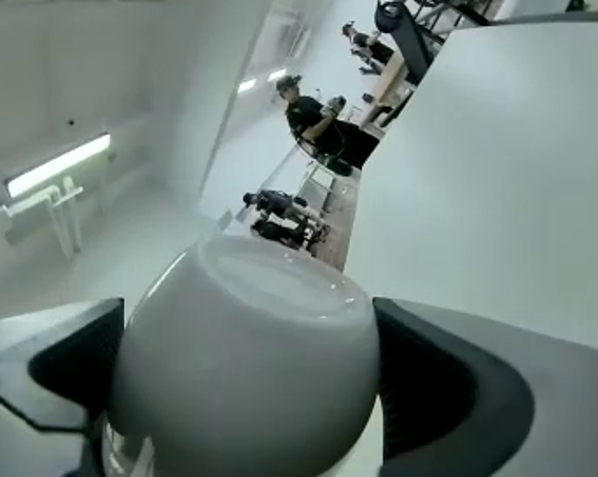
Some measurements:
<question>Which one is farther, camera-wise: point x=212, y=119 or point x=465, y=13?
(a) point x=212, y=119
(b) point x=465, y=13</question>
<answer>a</answer>
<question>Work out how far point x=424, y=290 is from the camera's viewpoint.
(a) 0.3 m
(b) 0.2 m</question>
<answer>a</answer>
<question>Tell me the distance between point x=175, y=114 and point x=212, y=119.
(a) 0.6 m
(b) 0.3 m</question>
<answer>a</answer>
